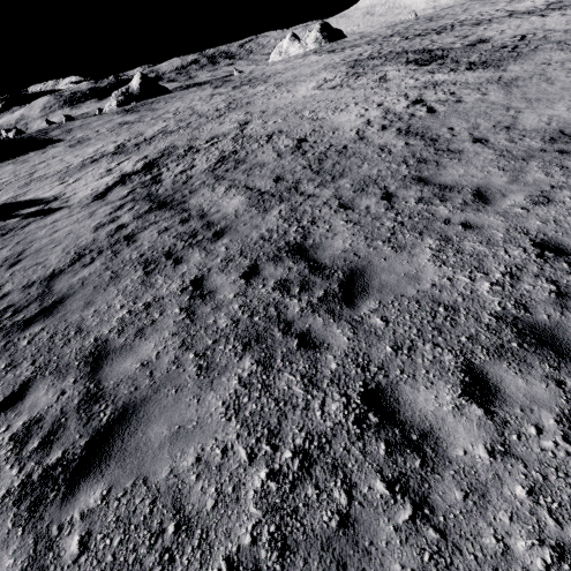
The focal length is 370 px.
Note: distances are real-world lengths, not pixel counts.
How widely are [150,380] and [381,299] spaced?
3.48m

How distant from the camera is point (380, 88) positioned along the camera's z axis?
70.7 feet

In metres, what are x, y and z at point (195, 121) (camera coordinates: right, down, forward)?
(-7.12, -12.89, 27.96)

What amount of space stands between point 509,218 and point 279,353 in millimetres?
5106

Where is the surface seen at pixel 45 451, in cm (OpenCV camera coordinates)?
(-273, 188, 403)

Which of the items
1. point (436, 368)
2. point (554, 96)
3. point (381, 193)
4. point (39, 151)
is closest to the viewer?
point (436, 368)

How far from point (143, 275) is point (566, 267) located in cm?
727

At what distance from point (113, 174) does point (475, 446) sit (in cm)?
1945

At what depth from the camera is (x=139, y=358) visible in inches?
206

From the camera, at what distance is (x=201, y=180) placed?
44.6 ft

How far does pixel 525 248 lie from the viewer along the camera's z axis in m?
6.18

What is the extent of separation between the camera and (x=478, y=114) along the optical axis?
12951mm

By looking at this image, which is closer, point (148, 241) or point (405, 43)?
point (148, 241)

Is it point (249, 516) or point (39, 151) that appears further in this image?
point (39, 151)

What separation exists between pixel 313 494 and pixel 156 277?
5.39m

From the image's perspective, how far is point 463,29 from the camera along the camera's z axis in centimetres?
3933

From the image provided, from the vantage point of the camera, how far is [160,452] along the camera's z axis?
12.6ft

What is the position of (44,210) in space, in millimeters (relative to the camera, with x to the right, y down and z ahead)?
(-10029, -3123, 14382)

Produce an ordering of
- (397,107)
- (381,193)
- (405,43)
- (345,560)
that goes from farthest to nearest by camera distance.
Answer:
1. (405,43)
2. (397,107)
3. (381,193)
4. (345,560)

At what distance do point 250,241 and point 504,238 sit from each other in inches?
187

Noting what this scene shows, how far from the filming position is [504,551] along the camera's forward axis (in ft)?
9.29

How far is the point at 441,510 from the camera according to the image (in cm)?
311

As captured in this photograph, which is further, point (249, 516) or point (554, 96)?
point (554, 96)
